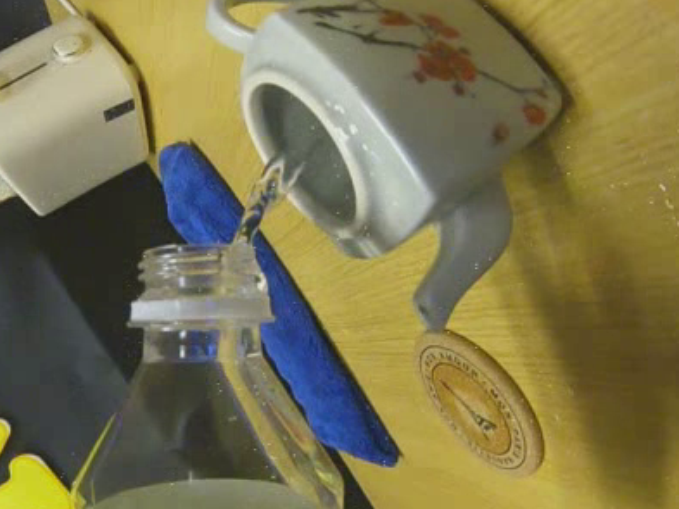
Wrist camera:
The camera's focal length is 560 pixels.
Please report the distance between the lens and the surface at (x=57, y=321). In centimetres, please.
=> 51.0
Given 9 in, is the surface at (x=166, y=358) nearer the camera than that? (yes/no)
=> Yes.
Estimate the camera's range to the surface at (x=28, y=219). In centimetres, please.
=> 51.2
